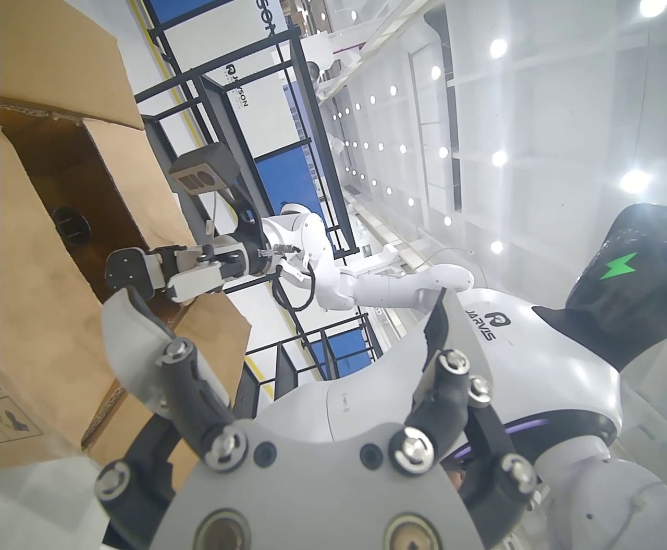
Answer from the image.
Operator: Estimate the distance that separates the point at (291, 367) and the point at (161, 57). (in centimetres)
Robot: 307
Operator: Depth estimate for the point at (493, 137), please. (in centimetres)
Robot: 386
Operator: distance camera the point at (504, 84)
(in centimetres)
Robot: 338
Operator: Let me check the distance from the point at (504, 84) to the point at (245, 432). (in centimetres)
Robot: 517
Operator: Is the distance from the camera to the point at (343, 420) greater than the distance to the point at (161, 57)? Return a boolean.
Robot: False
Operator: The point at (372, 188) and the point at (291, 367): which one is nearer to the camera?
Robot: point at (291, 367)
